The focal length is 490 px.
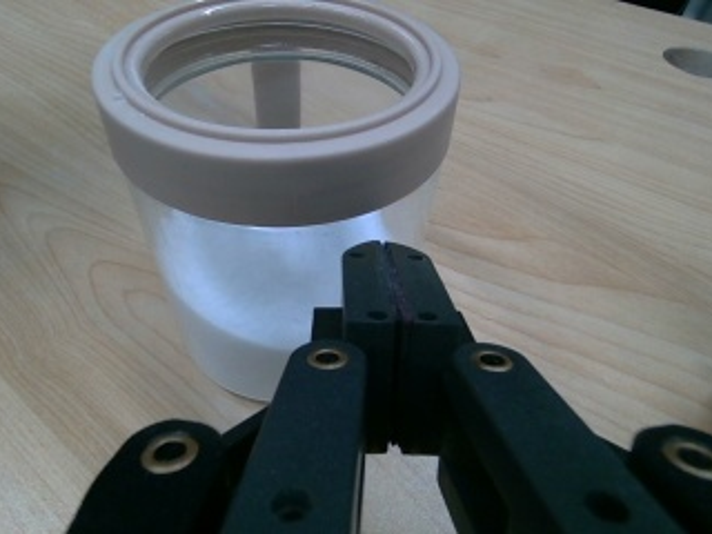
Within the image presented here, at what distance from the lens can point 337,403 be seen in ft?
0.208

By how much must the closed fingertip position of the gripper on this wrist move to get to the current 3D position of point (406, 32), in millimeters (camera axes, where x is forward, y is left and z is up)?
(5, -7, 64)

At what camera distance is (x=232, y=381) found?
5.62 inches

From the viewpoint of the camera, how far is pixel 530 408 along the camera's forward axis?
63 millimetres

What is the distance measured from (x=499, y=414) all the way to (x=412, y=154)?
0.166ft

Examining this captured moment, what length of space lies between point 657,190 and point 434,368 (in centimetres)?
21.2

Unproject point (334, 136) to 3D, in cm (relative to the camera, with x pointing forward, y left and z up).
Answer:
(8.4, 0.4, 2.3)

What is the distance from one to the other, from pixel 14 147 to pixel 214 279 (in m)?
0.186

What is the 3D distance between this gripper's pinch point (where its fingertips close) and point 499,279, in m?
0.092

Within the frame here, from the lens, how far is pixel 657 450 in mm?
58

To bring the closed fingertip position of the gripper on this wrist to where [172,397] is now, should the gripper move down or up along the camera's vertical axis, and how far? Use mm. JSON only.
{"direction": "down", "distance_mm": 34}

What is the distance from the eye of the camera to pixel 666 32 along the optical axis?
0.375 metres

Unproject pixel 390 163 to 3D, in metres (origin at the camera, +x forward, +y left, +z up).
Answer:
(0.089, -0.006, 0.019)

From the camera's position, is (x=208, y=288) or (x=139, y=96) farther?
(x=208, y=288)

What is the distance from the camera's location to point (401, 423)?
8.3cm

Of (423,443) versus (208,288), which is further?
(208,288)

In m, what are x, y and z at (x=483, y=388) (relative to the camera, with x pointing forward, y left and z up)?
(0.067, -0.018, -0.017)

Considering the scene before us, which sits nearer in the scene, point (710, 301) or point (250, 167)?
point (250, 167)

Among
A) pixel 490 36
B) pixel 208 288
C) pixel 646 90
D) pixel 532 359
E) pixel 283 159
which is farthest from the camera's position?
pixel 490 36

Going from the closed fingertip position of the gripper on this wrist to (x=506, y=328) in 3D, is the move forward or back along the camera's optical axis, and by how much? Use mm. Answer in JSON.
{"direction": "forward", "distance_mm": 61}

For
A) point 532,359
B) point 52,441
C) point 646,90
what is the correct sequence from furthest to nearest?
point 646,90 → point 532,359 → point 52,441

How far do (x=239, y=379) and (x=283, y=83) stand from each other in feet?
0.290

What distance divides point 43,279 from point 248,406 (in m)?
0.095

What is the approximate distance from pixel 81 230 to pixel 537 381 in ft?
0.618

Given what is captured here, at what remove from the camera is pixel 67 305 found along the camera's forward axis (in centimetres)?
16.8

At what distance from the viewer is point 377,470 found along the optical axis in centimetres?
13.6

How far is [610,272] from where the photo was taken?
196 millimetres
